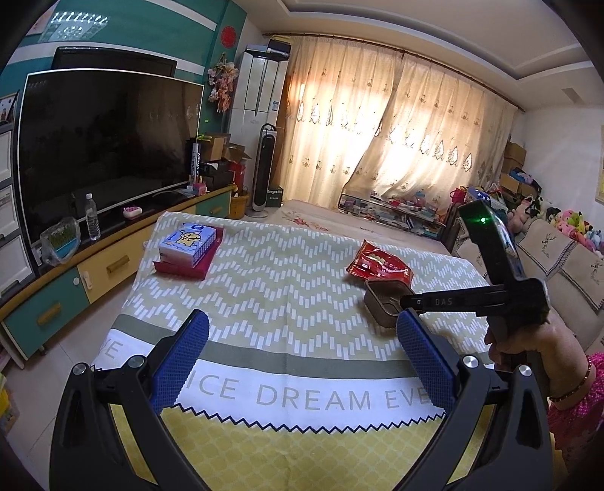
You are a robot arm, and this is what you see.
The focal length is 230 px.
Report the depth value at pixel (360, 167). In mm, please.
~2592 mm
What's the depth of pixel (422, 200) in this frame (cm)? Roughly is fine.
~250 cm
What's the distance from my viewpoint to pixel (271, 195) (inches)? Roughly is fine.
~101 in
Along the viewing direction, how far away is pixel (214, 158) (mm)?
~1771 mm
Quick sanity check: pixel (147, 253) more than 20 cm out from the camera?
Yes
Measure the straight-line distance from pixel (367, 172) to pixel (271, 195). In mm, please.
~1173 mm
